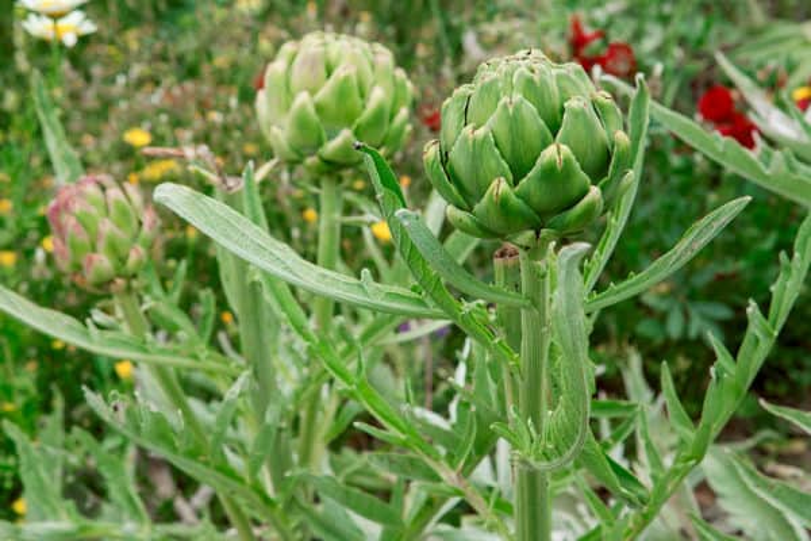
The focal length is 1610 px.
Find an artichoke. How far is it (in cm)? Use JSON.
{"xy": [529, 150], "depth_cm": 71.7}
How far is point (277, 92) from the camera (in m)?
0.990
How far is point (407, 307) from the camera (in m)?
0.777
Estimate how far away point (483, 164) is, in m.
0.716
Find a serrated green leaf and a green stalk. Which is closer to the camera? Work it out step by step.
Serrated green leaf: at (284, 256), depth ≈ 76.5 cm
Green stalk: at (321, 311), depth ≈ 105.2 cm
Comparison: 76.5 < 105.2
Answer: serrated green leaf
